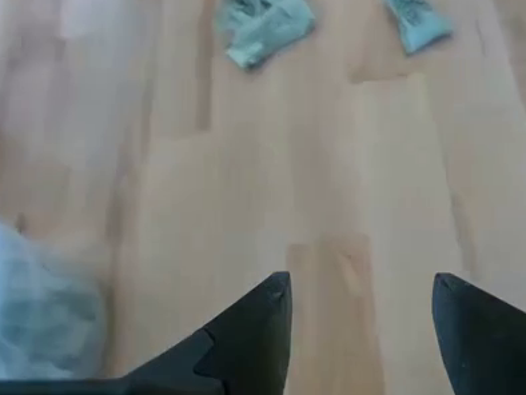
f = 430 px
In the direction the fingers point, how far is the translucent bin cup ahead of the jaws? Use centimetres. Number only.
4.9
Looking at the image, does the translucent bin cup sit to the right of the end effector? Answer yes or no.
No
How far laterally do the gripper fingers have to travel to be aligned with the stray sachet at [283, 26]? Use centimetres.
left 3.7
